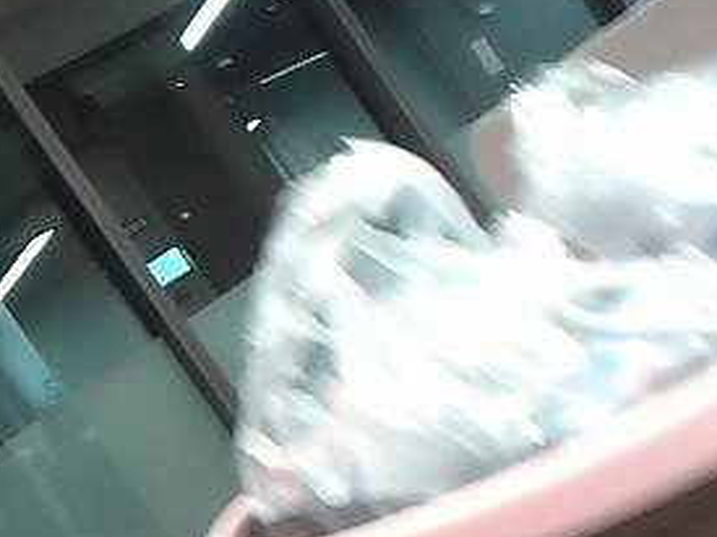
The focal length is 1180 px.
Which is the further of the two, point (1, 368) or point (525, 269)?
point (1, 368)

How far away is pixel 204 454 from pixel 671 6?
2.600m

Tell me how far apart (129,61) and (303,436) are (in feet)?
11.008

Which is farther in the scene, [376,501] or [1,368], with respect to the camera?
[1,368]

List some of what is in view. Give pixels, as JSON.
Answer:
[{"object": "thin pink plastic hoop", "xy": [606, 475]}]

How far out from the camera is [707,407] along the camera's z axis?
0.238 m

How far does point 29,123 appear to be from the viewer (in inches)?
126.31

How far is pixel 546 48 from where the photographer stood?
4.122 meters

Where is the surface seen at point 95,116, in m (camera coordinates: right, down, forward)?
(-0.761, -0.444, 3.424)

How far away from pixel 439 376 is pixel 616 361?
0.047m

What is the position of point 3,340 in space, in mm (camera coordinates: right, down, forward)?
(-956, 189, 3119)

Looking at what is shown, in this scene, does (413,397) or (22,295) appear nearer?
(413,397)

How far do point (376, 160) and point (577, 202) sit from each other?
5.7cm

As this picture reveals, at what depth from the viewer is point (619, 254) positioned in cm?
33.1

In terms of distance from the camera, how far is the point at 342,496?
30.3cm

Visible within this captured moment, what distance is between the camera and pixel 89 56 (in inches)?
137.87

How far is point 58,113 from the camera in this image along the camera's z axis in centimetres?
337.3

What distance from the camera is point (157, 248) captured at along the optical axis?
11.023 ft
